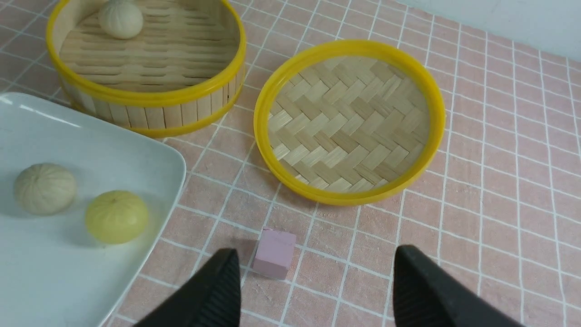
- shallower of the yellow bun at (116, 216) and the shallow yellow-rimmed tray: the yellow bun
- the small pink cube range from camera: 392 millimeters
